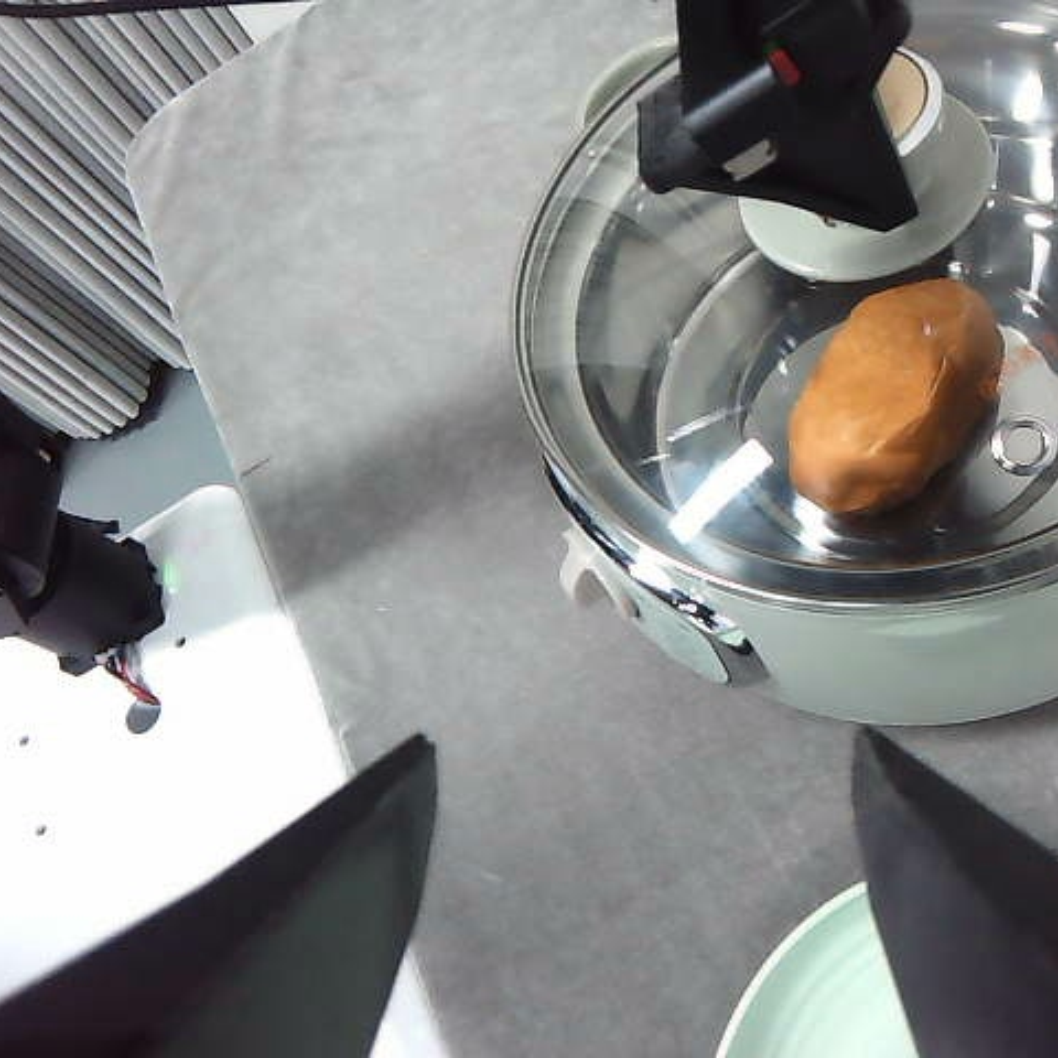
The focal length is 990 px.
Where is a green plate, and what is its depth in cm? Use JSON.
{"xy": [821, 1001], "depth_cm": 34.4}
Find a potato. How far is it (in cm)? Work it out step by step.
Pixel: (902, 384)
Edges: (822, 508), (965, 288)
Size in pixels = sqrt((965 - 822)^2 + (508 - 288)^2) = 262 px
Actual size ≈ 8.9 cm
Depth = focal length * actual size / size in pixels = 990 * 8.9 / 262 = 33.6 cm
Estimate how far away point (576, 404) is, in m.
0.335
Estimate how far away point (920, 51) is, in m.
0.358
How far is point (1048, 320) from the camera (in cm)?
38.6
